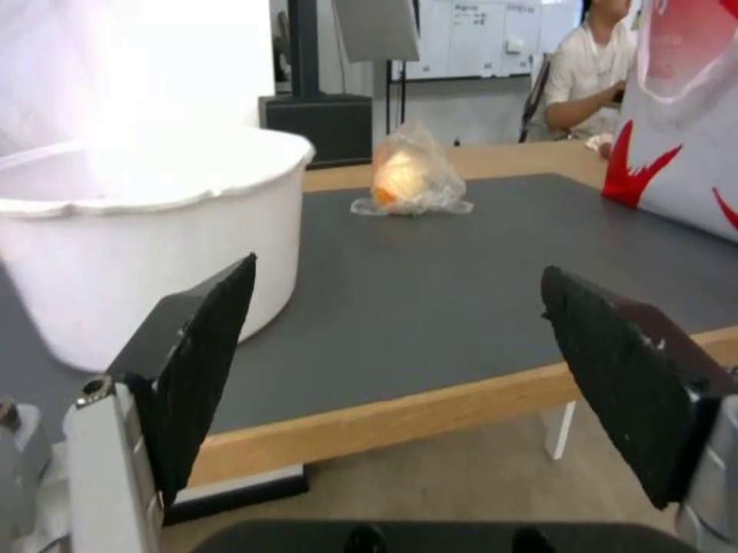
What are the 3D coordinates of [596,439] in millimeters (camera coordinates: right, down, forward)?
(784, 419, 1263)

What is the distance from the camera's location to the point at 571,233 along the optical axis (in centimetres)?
45.5

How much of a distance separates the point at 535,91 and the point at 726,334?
219.8 cm

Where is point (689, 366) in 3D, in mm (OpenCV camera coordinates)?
(69, 15, 80)

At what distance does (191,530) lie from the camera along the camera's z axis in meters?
1.04

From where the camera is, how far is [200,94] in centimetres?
76.6

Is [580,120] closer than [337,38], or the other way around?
[580,120]

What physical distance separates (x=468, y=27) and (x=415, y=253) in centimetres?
288.8

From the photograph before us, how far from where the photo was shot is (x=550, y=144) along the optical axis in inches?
37.07

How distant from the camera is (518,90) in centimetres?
328.2

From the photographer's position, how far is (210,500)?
3.497 feet

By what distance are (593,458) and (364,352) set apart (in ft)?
4.12

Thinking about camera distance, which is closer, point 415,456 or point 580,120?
point 415,456

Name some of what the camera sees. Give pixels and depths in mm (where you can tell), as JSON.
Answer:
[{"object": "clear bag", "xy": [411, 173]}, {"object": "bowl", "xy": [146, 231], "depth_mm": 216}]

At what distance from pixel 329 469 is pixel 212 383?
117.1 centimetres

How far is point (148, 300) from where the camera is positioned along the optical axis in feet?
0.77

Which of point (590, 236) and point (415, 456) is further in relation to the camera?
point (415, 456)

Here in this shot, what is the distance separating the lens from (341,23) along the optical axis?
1.99 meters
